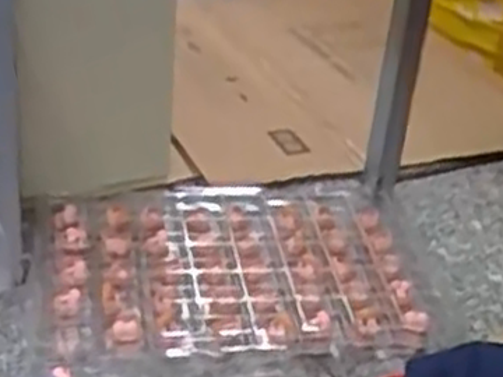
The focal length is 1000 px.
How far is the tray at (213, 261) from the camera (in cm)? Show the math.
Edge pixels: (44, 271), (414, 273)
Actual span: about 38.0 cm
Span in the image = sqrt((414 - 44)^2 + (273 - 271)^2) = 370 px
Depth = focal length * actual span / span in the image = 1000 * 38.0 / 370 = 102.7 cm
